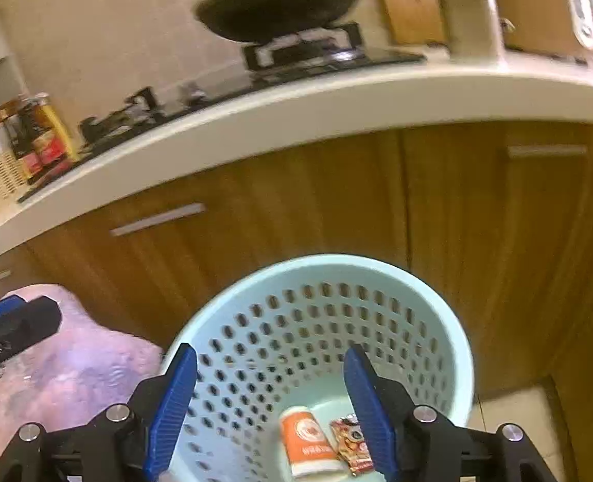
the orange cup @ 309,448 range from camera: 325 mm
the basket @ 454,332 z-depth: 222 mm
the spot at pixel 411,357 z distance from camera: 307 mm
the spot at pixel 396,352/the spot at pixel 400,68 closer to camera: The spot at pixel 400,68
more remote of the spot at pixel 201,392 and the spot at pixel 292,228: The spot at pixel 292,228
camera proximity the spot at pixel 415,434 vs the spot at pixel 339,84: The spot at pixel 415,434
